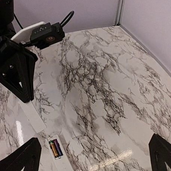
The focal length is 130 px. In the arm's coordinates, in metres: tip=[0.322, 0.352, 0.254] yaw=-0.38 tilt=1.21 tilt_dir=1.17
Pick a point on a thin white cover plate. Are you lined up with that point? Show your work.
Thin white cover plate: at (32, 116)
Where the gripper would land if lowered straight down: (88, 166)
Gap right in the picture ~ -0.092 m
Gap up in the picture ~ 0.055 m
Picture right, in the arm's axes = (cos(yaw), sin(yaw)) = (cos(-0.38), sin(-0.38)) = (0.929, -0.371)
Picture up, in the arm's axes = (-sin(yaw), cos(yaw)) = (0.371, 0.929)
Move = gap right * picture right + gap up * picture up = -0.092 * (0.929, -0.371) + 0.055 * (0.371, 0.929) = (-0.065, 0.085) m
Target = tip + move = (0.322, 0.352) + (-0.065, 0.085) = (0.257, 0.437) m
Length of the move = sqrt((-0.065)**2 + 0.085**2) = 0.107 m
Lined up (within 0.02 m)? 0.107 >= 0.02, so no
